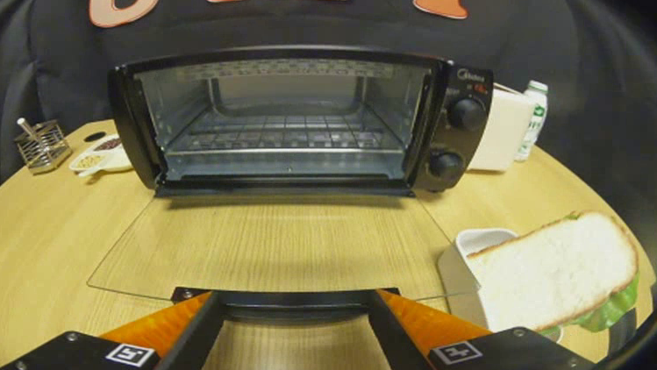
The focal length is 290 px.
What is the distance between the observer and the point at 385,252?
10.45 inches

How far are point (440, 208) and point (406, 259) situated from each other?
0.112 metres

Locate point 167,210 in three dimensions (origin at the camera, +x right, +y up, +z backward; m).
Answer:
(-0.181, -0.032, -0.289)

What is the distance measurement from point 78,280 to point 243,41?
2.487ft

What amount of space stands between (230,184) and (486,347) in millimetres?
289

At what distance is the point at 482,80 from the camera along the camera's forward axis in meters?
0.234

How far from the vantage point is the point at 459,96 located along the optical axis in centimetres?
24.7

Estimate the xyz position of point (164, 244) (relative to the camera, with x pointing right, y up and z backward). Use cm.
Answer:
(-16.0, -6.6, -24.3)

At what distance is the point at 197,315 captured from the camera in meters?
0.113

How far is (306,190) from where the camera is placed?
0.305 meters

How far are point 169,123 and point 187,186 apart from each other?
0.089 m

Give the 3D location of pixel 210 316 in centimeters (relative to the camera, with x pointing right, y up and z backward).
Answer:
(-5.9, -7.8, -12.4)

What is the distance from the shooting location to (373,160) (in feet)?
1.096

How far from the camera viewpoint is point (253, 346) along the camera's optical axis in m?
0.170

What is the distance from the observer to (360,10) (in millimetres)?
637

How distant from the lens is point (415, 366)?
80 mm

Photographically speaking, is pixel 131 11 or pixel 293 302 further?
pixel 131 11

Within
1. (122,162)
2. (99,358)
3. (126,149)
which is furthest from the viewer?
(122,162)

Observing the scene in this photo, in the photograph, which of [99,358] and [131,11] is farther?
[131,11]

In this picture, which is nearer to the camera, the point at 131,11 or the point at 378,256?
the point at 378,256

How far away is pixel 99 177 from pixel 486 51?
1.051m

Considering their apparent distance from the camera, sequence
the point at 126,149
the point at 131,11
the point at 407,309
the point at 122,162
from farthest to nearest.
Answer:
1. the point at 131,11
2. the point at 122,162
3. the point at 126,149
4. the point at 407,309

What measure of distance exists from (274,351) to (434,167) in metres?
0.254
